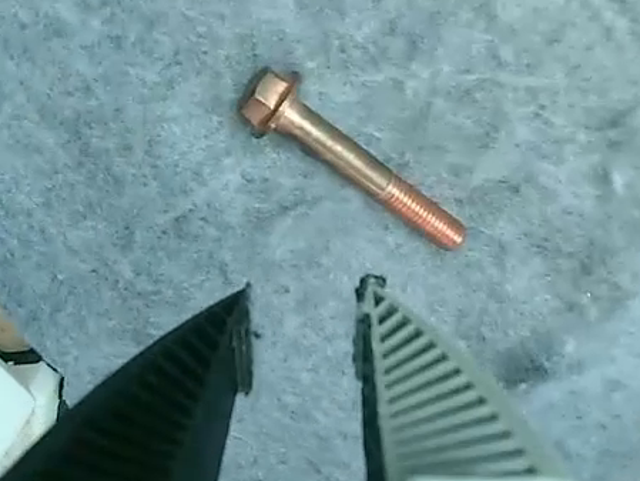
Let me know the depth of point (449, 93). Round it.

17 centimeters

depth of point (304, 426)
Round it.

24 centimeters

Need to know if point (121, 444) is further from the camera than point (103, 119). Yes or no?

no

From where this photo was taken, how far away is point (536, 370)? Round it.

22 centimeters

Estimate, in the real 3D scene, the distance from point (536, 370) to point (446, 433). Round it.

14 centimeters

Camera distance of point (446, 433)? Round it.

9 centimeters

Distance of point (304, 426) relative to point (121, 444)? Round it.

16 centimeters

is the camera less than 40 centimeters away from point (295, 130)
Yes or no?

yes

